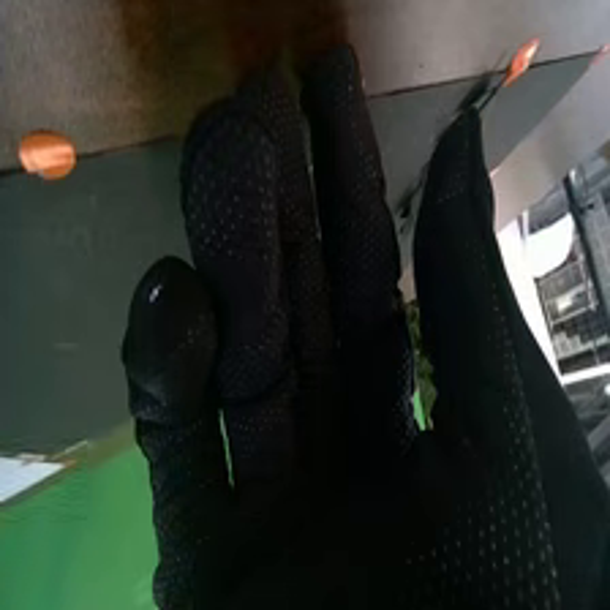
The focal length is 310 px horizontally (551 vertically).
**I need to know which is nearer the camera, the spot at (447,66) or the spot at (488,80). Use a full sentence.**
Between the spot at (447,66) and the spot at (488,80), the one that comes first in depth is the spot at (447,66).

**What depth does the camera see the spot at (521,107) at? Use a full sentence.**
From the viewpoint of this photo, the spot at (521,107) is 0.211 m away.

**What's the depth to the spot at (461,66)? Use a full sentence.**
In this image, the depth of the spot at (461,66) is roughly 0.146 m.

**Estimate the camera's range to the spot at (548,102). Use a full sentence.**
The spot at (548,102) is at a depth of 0.223 m.

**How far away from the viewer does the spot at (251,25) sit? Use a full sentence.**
The spot at (251,25) is at a depth of 0.089 m.

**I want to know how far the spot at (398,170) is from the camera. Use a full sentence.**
The spot at (398,170) is at a depth of 0.192 m.

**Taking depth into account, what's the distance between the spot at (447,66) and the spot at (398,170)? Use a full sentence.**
The spot at (447,66) and the spot at (398,170) sit about 0.053 m from each other.

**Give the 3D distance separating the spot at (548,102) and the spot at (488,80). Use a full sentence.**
The distance from the spot at (548,102) to the spot at (488,80) is 0.098 m.

